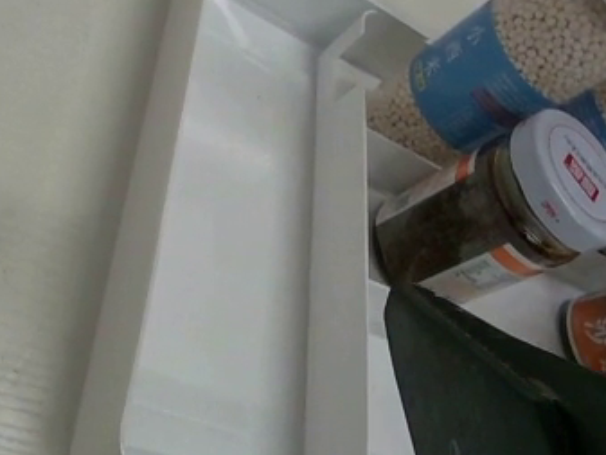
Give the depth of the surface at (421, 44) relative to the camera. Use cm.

Its depth is about 39.1 cm.

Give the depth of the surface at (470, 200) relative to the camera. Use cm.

Its depth is about 30.9 cm.

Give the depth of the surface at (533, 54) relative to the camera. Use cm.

Its depth is about 31.1 cm.

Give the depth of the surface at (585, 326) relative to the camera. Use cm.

Its depth is about 41.4 cm.

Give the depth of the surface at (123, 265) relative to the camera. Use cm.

Its depth is about 24.9 cm.

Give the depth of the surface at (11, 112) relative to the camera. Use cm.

Its depth is about 26.0 cm.

